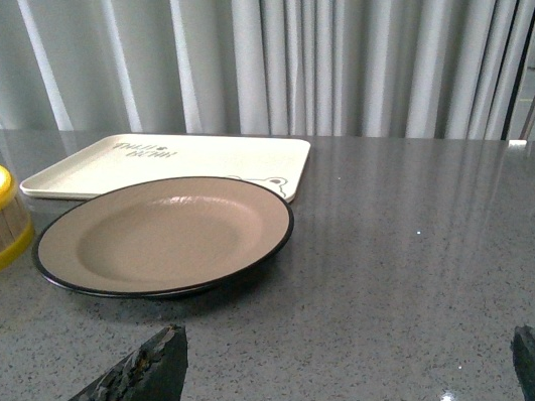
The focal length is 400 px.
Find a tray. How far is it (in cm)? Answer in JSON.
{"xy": [123, 160], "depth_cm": 65.9}
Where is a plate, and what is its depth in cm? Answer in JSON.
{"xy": [174, 236], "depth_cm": 40.8}
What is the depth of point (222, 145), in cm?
72.8
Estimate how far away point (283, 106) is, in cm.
77.3
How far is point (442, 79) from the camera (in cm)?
75.1
